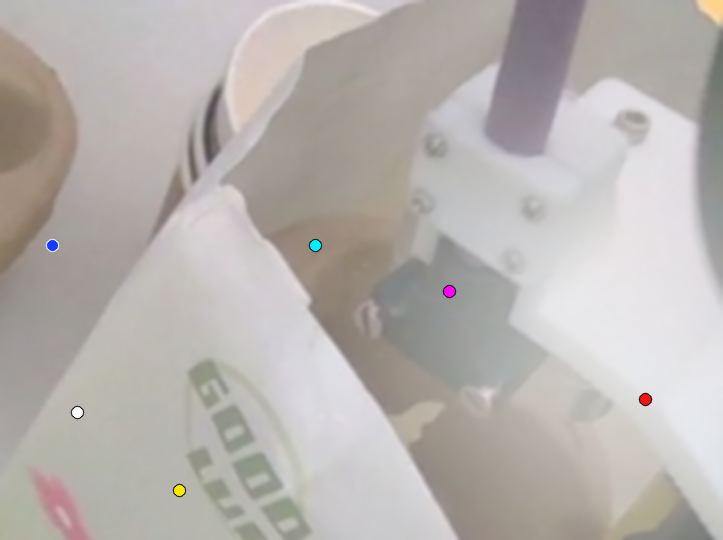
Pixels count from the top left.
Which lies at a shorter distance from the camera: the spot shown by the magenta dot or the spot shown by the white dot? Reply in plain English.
Closer: the spot shown by the magenta dot

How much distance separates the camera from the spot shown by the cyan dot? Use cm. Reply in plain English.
Roughly 21 centimeters.

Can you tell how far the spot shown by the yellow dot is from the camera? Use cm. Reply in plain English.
Estimated at 18 centimeters.

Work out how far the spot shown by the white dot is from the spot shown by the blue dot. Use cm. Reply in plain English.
About 22 centimeters.

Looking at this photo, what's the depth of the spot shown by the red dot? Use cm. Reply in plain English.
13 centimeters.

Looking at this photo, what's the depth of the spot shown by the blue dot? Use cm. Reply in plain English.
41 centimeters from the camera.

